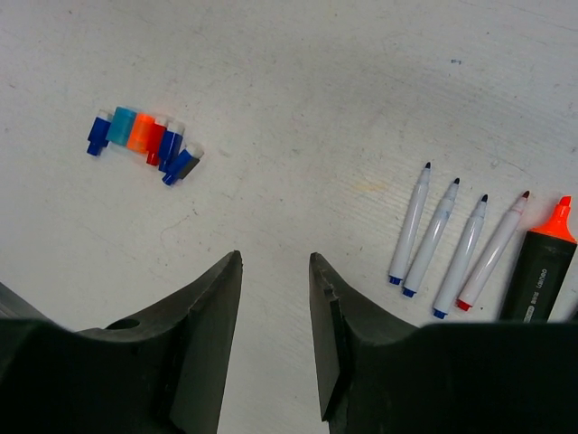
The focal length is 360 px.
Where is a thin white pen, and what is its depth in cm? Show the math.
Position in the image: (398, 267)
Opposite edges: (393, 284), (428, 162)
Span in the image = √((428 - 393)² + (284 - 162)²) = 127 px
True span ≈ 8.8 cm
Distance from the camera = focal length × true span / span in the image = 360 × 8.8 / 127 = 24.9 cm
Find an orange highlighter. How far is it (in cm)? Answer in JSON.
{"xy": [548, 248], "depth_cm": 21.4}
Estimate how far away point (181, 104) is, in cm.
30.1
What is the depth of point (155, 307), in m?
0.089
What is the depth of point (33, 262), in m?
0.334
